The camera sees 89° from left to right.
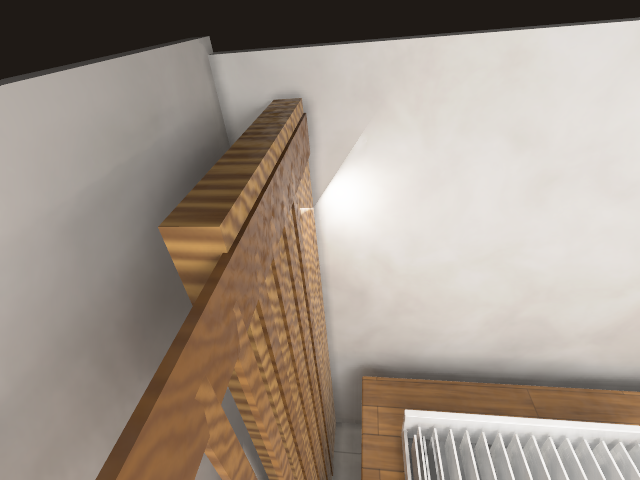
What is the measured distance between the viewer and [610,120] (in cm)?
106.9

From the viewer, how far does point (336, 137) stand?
1.201 m

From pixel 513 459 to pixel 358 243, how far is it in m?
1.094

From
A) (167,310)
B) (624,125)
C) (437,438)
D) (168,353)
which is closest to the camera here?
(168,353)

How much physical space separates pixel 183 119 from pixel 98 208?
1.363 ft

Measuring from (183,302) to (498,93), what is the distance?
3.845 feet

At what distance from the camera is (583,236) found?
132.7 centimetres

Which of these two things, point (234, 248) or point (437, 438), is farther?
point (437, 438)

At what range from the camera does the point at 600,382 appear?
1.856 m

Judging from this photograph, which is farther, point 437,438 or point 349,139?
point 437,438

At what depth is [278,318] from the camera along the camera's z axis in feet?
2.718

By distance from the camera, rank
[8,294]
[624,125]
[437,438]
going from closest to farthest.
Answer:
[8,294], [624,125], [437,438]

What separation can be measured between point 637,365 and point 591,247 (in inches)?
36.71

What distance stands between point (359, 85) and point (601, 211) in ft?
3.416

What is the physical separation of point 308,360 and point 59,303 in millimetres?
834

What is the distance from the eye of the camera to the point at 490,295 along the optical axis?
156.6 centimetres

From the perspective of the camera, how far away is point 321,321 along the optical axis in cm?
164.5

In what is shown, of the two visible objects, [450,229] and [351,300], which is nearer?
[450,229]

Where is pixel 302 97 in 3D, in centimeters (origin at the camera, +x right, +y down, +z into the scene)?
(-6.0, -49.1, 113.2)

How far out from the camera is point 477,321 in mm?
1679

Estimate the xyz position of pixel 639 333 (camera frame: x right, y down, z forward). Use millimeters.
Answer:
(1560, 457, 1604)

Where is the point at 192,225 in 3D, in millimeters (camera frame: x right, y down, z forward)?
(-195, -22, 501)

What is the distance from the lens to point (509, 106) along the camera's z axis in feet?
3.535
